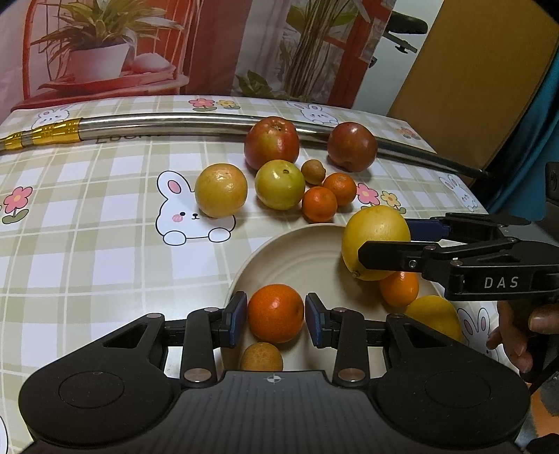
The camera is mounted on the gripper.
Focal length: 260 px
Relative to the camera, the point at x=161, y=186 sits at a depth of 231 millimeters.
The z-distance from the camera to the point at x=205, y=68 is 497 millimeters.
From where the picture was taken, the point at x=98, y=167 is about 225 millimeters away.
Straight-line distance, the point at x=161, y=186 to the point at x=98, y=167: 83 millimeters.
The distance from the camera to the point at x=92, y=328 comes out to 138 millimeters.
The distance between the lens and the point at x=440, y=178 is 413 millimeters.
